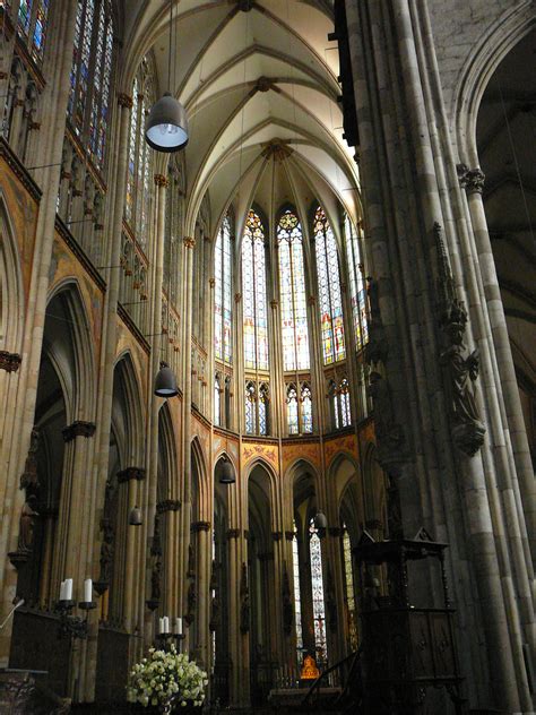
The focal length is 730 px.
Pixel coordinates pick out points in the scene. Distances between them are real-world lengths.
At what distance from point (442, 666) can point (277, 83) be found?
25.3m

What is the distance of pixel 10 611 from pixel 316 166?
971 inches

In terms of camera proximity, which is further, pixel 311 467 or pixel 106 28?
pixel 311 467

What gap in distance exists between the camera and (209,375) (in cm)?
2938

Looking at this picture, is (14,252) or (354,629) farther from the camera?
(354,629)

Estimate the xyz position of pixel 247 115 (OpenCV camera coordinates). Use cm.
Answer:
(-85, -985, 2972)

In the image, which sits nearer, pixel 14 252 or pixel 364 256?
pixel 14 252

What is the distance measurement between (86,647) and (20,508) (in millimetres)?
4590

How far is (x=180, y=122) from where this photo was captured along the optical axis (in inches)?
438

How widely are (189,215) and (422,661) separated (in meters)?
23.4

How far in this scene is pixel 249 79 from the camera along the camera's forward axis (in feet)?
92.8

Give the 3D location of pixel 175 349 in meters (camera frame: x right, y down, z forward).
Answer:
(-3.23, -0.30, 25.55)

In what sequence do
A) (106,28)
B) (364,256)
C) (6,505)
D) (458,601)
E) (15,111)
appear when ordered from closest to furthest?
(458,601)
(6,505)
(15,111)
(106,28)
(364,256)

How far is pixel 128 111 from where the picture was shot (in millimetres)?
21266

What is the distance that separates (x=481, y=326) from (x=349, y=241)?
22433 mm

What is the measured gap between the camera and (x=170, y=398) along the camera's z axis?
79.9 feet

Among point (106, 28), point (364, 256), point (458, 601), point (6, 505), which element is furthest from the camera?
point (364, 256)

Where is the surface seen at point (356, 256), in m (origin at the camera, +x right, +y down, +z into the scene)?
(3.79, -4.32, 31.11)

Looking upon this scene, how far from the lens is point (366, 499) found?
27.9 metres

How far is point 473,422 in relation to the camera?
863 centimetres

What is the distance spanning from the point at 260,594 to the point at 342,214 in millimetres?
17265

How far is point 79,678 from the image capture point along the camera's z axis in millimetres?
14852

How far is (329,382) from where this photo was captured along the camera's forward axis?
3170 cm
